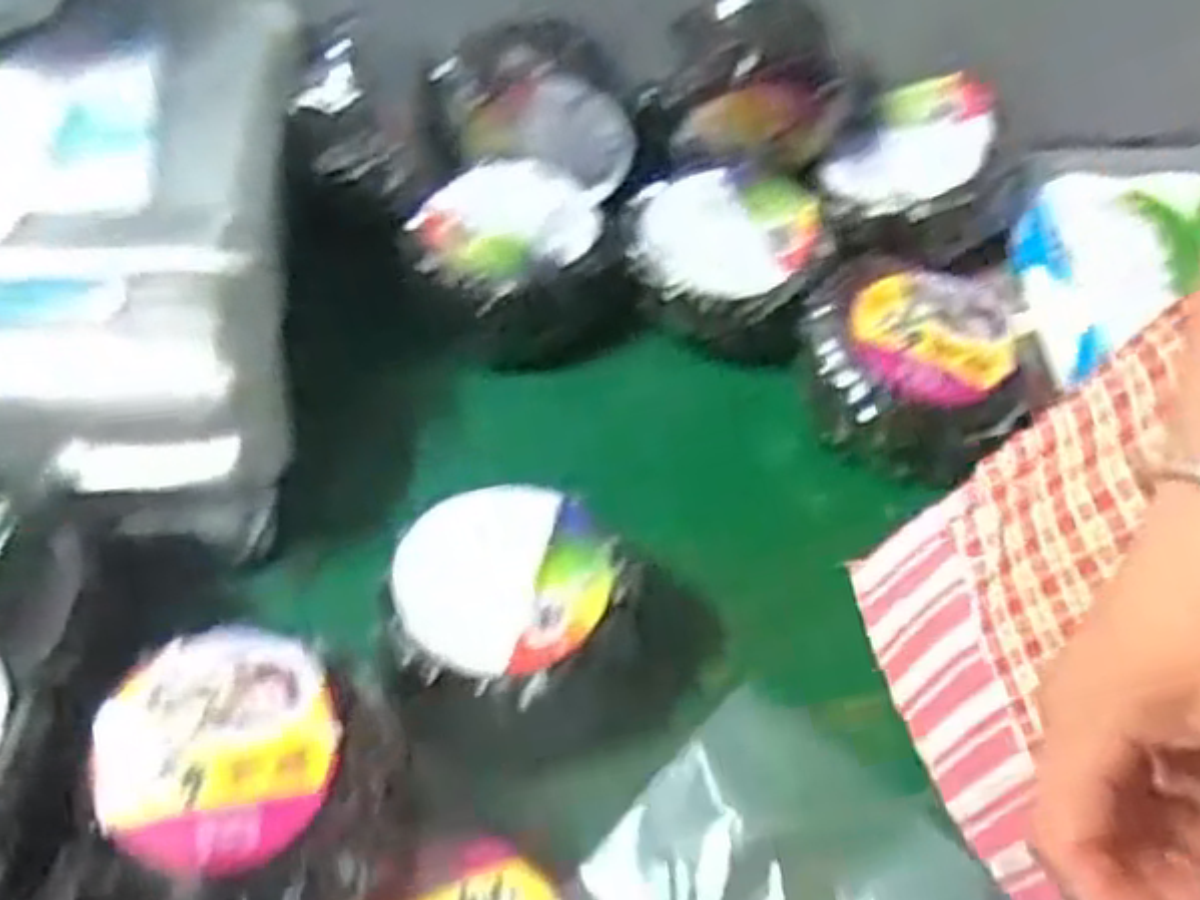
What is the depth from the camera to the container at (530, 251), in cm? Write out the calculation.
Edges: (468, 168), (578, 359)
Actual span across the line of sight: about 19.8 cm
Span in the image = sqrt((578 - 468)^2 + (359 - 168)^2) = 220 px
Focal length: about 1310 px
Depth = focal length * actual span / span in the image = 1310 * 19.8 / 220 = 117.9 cm
